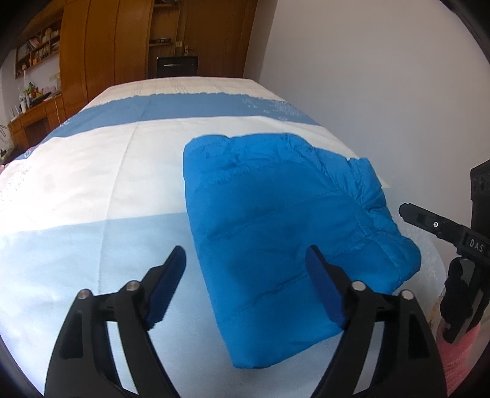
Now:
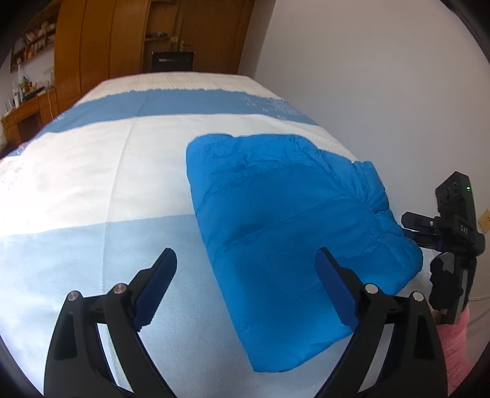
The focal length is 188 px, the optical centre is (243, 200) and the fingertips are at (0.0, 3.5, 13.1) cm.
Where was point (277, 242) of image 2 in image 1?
[260, 236]
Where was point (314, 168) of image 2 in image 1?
[304, 165]
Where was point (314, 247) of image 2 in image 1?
[299, 243]
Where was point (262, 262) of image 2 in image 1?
[243, 255]
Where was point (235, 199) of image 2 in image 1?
[222, 195]
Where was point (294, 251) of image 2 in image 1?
[276, 246]
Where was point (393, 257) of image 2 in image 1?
[385, 255]
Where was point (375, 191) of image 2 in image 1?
[369, 188]
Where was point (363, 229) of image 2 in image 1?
[353, 226]
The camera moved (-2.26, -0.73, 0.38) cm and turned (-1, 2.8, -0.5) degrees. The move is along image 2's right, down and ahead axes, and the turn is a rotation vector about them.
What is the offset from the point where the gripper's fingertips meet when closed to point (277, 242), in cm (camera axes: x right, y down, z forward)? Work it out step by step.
Match in image 1: (260, 236)
Lens distortion: small
Corrected for the turn = (260, 236) rotated by (1, -2.8, 0.5) degrees = (250, 233)
Disparity in x = 250 - 277 = -27 px
Pixels from centre = 250 - 243 = 7 px
Depth = (focal length * move right - pixels from centre * move ahead) / disparity = (188 * (-2.26) - 7 * 0.38) / (-27) = (-424.88 - 2.66) / (-27) = -427.54 / (-27) = 15.8 cm
Right of the camera = (x - centre x) * depth / focal length = (277 - 243) * 15.8 / 188 = 2.9 cm
Down from the camera = (y - centre y) * depth / focal length = (242 - 200) * 15.8 / 188 = 3.5 cm
Offset = (right, down, depth) - fingertips = (2.9, 3.5, 15.8) - (0.0, 3.5, 13.1) = (2.9, 0.0, 2.7) cm
Between the fingers? no
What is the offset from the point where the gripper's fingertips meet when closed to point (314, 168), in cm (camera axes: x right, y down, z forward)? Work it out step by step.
Match in image 1: (304, 165)
Lens distortion: small
Corrected for the turn = (304, 165) rotated by (1, -2.8, 0.5) degrees = (294, 163)
Disparity in x = 294 - 314 = -20 px
Pixels from centre = 294 - 243 = 51 px
Depth = (focal length * move right - pixels from centre * move ahead) / disparity = (188 * (-2.26) - 51 * 0.38) / (-20) = (-424.88 - 19.38) / (-20) = -444.26 / (-20) = 22.2 cm
Right of the camera ~ 8.9 cm
Down from the camera ~ -4.0 cm
Offset = (right, down, depth) - fingertips = (8.9, -4.0, 22.2) - (0.0, 3.5, 13.1) = (8.9, -7.5, 9.1) cm
Between the fingers? no
